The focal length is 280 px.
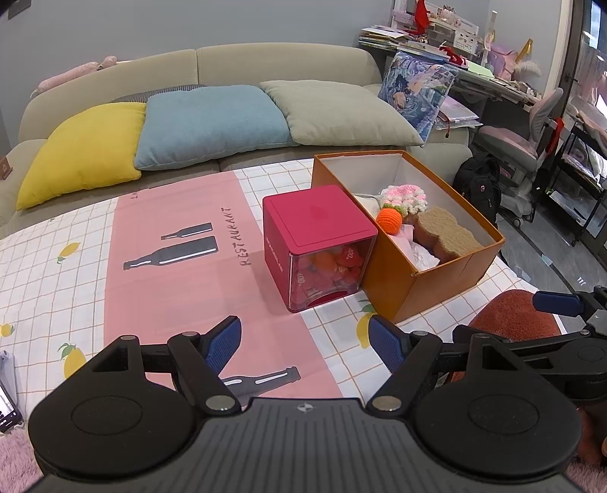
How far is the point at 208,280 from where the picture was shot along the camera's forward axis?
0.41m

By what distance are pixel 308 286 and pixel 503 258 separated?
117.7 cm

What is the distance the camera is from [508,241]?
3.874 ft

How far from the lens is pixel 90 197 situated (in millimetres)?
556

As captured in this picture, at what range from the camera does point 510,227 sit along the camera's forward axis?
126.8 cm

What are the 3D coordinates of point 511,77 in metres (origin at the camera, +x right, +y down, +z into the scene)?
(1.476, -1.260, 1.310)

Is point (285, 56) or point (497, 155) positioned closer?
point (285, 56)

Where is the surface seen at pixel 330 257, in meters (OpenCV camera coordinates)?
(0.031, 0.005, 0.344)

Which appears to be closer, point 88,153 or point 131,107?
point 88,153

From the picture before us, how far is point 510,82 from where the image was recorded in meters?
1.29

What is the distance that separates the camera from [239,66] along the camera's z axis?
42.35 inches

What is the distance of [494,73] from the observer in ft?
4.40

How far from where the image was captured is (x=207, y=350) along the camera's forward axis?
9.7 centimetres

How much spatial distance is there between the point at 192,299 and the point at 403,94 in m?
1.00

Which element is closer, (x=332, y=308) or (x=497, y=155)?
(x=332, y=308)

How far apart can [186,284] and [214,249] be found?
0.08 metres

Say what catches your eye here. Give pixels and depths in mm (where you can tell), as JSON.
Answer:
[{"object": "red-lidded clear cube", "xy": [319, 243]}, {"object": "orange cardboard box", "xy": [402, 283], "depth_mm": 327}, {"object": "phone", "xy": [6, 398]}, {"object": "crocheted orange ball", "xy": [389, 220], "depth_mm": 412}, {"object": "rust-red fuzzy cushion", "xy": [512, 315], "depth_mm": 275}, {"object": "brown cloud-shaped sponge", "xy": [444, 235], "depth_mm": 397}]

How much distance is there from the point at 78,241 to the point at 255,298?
1.342ft
